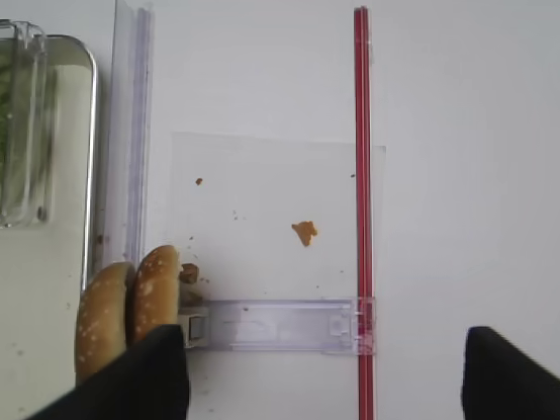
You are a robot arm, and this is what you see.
Is the red strip at column 362, row 93 found on the right side of the jaws from the camera's view? True or false?
true
Please estimate how far the red strip at column 362, row 93 lies ahead of the gripper tips along its pointing axis.
10.8 inches
